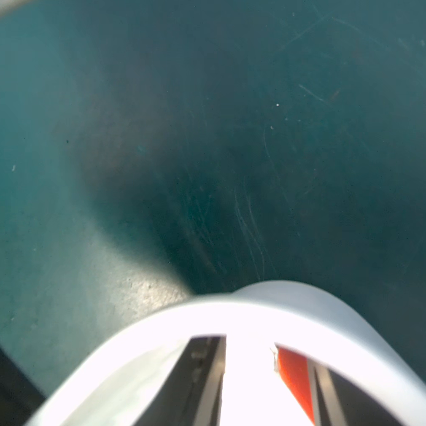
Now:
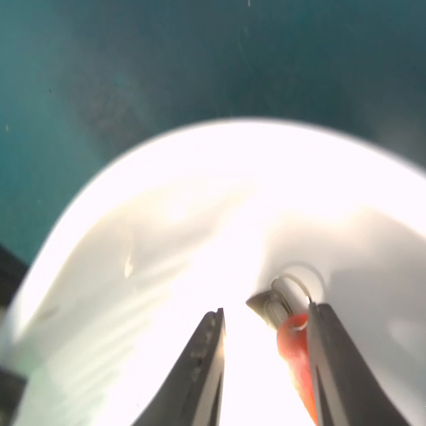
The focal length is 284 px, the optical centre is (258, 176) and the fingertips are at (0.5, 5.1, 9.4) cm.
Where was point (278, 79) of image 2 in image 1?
[296, 178]
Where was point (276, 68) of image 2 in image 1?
[296, 167]
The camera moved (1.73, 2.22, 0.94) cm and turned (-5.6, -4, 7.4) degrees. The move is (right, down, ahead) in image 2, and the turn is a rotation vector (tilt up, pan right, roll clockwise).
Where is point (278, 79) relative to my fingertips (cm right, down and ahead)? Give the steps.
In image 1: (296, 178)
Lens distortion: small, but non-square pixels can throw off triangulation
Estimated depth ≈ 11.0 cm
Right of the camera ≈ 0.8 cm
Down from the camera ≈ -3.5 cm
From the fingertips = (right, down, depth) - fingertips = (0.8, -3.5, 11.0) - (0.5, 5.1, 9.4) = (0.3, -8.6, 1.6) cm
If I closed now, would that point be between the fingertips? no
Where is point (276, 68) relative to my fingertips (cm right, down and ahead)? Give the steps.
In image 1: (296, 167)
Lens distortion: small, but non-square pixels can throw off triangulation
Estimated depth ≈ 11.1 cm
Right of the camera ≈ 0.7 cm
Down from the camera ≈ -4.0 cm
From the fingertips = (right, down, depth) - fingertips = (0.7, -4.0, 11.1) - (0.5, 5.1, 9.4) = (0.2, -9.1, 1.7) cm
If I closed now, would that point be between the fingertips? no
